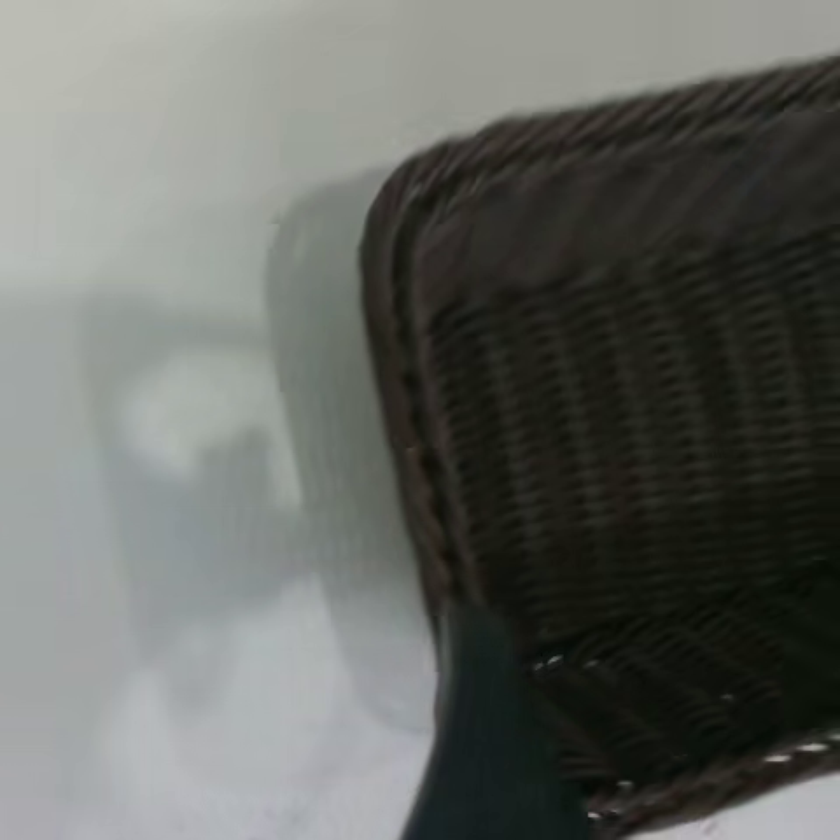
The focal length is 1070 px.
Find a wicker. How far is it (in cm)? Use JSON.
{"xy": [604, 293], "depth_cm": 39.3}
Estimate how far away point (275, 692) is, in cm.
39.2
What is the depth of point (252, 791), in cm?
39.1
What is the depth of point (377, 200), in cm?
29.4
